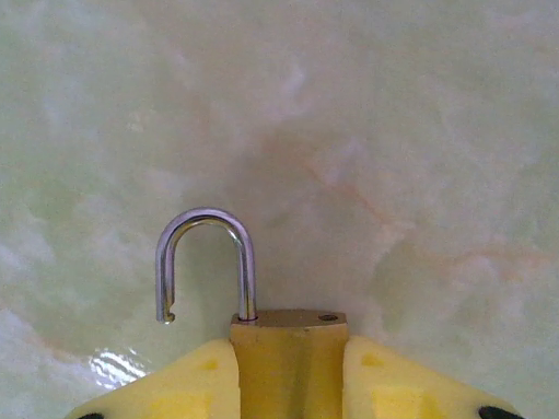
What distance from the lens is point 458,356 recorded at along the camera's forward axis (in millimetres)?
97

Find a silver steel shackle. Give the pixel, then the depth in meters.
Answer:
(246,279), 0.091 meters

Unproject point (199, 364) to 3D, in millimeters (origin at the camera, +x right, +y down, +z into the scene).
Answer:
(-15, 28, 79)

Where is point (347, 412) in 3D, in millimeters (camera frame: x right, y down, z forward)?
(10, 31, 65)

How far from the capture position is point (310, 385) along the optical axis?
8.3cm

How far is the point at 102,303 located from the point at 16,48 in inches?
2.40

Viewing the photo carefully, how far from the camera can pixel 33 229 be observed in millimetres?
97

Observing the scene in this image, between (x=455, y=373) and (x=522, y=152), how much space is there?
5.2 centimetres

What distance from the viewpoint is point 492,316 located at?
0.316ft

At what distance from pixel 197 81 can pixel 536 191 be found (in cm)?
8.0

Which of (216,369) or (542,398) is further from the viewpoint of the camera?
(542,398)

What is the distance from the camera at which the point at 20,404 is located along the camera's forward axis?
10.1cm

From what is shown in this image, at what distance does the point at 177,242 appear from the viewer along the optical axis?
0.093 m

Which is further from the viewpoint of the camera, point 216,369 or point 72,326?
point 72,326

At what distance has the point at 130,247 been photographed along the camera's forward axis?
0.097 meters

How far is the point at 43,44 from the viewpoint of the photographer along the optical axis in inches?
3.71
